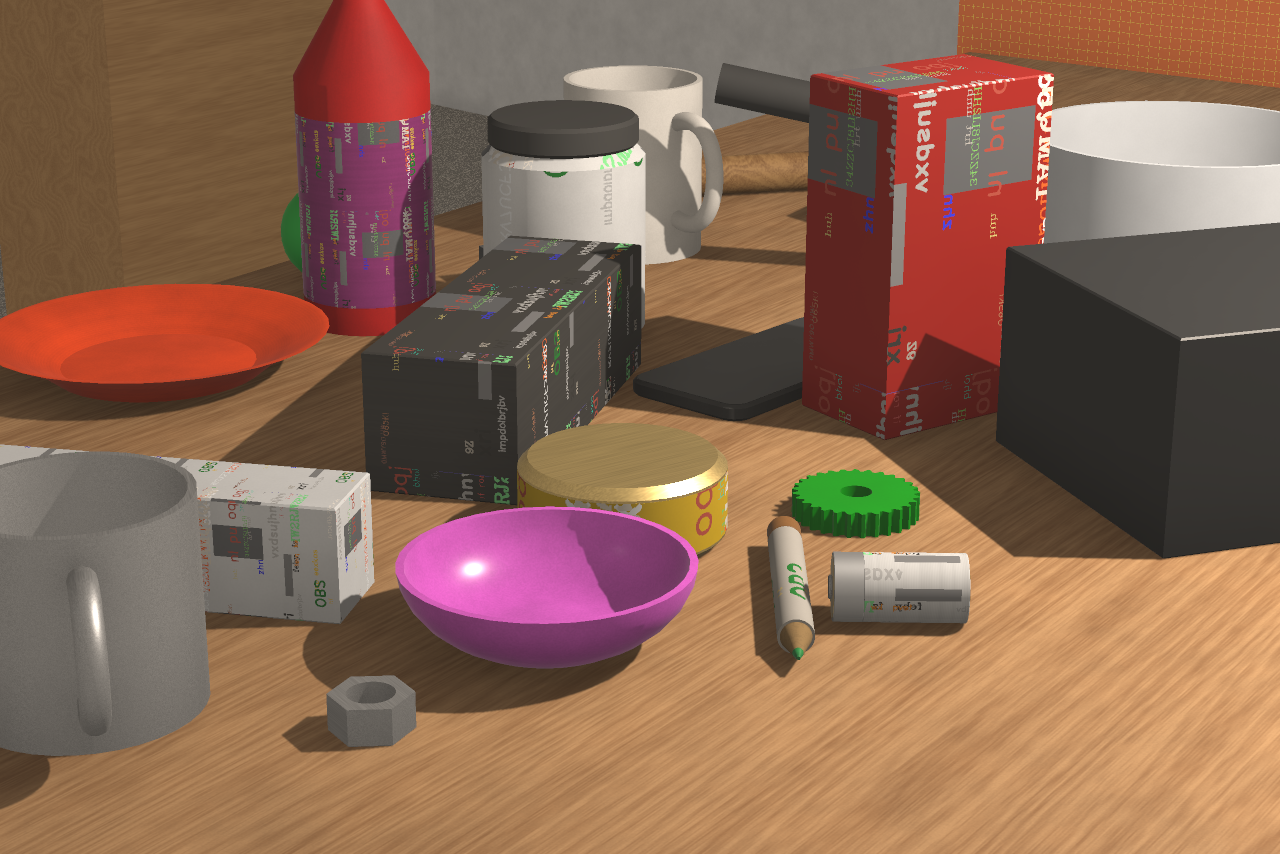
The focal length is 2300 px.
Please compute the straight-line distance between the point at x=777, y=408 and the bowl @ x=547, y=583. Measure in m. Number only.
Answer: 0.247
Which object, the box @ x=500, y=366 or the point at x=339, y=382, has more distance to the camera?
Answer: point at x=339, y=382
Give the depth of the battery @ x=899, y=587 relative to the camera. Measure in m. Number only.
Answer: 0.843
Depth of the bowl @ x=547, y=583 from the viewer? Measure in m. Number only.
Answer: 0.875
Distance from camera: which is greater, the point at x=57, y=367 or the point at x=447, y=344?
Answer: point at x=57, y=367
